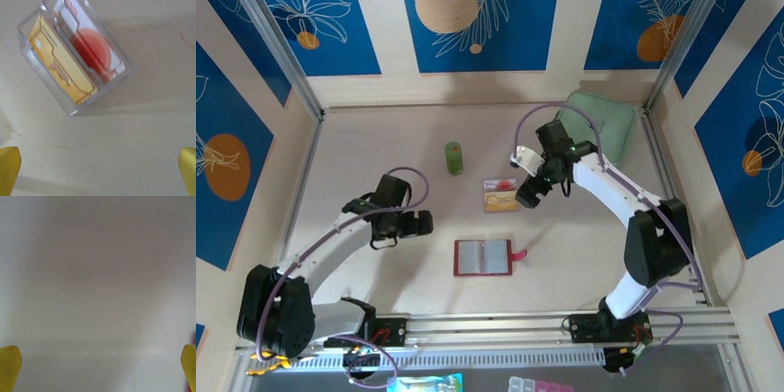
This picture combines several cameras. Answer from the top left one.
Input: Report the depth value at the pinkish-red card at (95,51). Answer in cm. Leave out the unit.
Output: 15.0
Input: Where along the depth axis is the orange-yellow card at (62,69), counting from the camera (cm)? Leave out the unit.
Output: 16.3
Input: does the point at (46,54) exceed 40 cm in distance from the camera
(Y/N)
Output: N.
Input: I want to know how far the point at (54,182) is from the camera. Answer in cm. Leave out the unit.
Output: 20.1
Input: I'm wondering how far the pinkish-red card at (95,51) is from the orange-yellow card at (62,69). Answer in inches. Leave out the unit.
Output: 1.5
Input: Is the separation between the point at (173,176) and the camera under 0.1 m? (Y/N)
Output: N.
